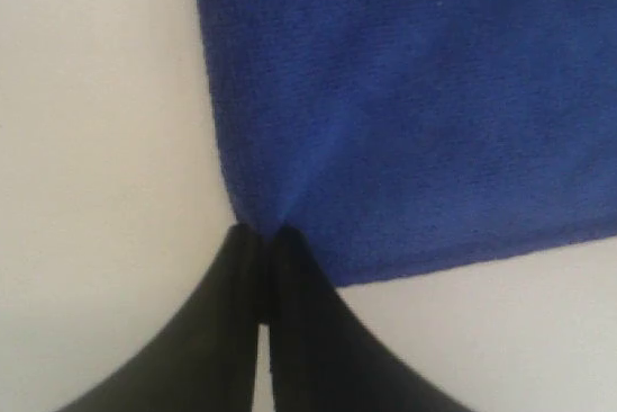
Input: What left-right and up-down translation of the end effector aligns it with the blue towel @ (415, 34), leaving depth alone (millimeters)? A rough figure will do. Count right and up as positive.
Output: (34, 48)
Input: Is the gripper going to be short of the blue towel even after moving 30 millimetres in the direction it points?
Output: No
